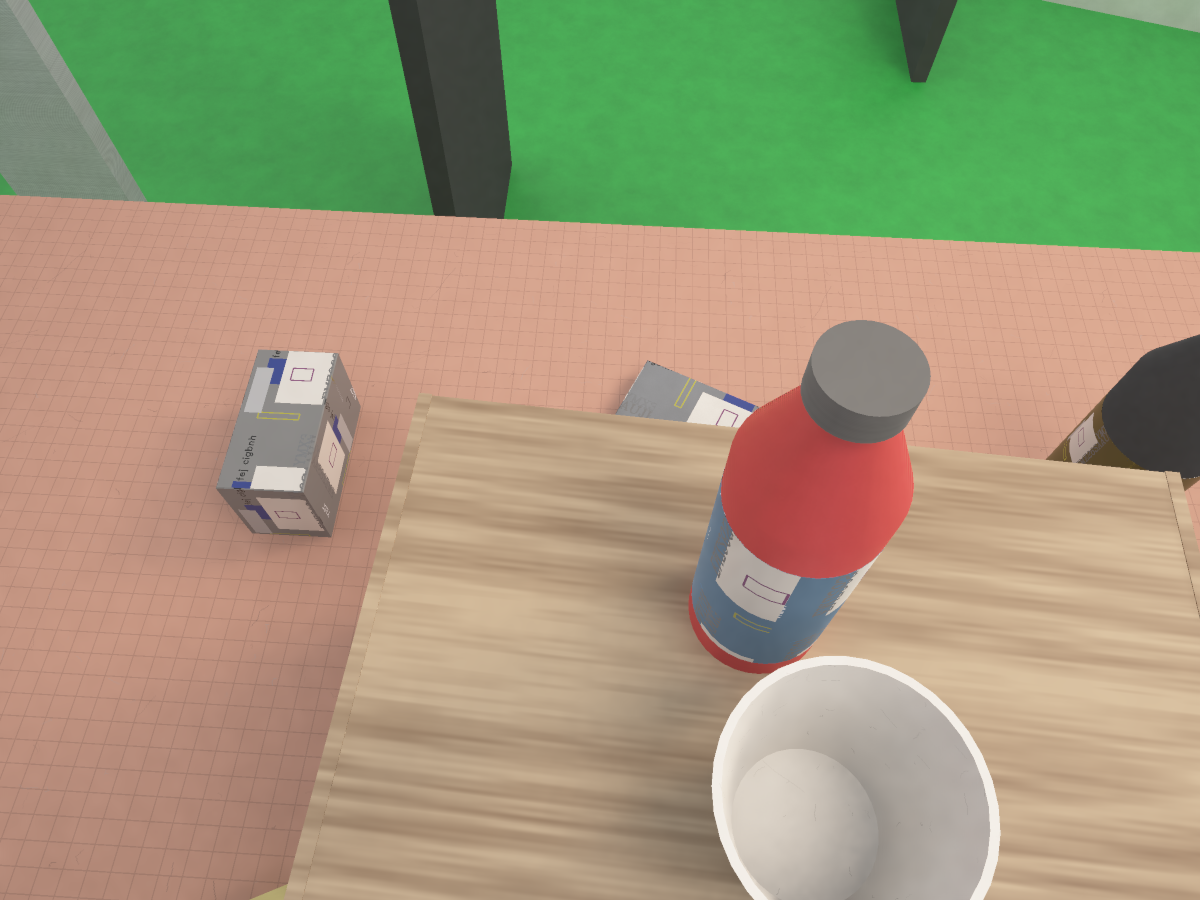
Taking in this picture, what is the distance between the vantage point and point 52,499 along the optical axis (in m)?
0.689

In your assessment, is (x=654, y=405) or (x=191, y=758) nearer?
(x=191, y=758)

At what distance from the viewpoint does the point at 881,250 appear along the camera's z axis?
830 millimetres

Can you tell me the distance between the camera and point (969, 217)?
2019 mm

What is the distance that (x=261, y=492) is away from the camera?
61.1 cm

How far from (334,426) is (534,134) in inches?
65.51

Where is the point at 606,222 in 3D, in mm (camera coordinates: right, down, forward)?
(15, -526, 1999)

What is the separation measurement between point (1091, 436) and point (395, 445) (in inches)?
20.28

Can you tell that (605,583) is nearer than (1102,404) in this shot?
Yes

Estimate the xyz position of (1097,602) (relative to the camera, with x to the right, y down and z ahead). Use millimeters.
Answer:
(218, 67, 379)

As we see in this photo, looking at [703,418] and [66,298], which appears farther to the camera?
[66,298]

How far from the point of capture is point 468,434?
0.418 meters

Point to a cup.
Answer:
(853,789)

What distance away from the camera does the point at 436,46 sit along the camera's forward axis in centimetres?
123.7

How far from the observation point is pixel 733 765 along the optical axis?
30.3cm

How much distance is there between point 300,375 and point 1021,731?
0.531m

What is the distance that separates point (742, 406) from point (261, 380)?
0.379m

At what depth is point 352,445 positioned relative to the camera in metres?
0.716
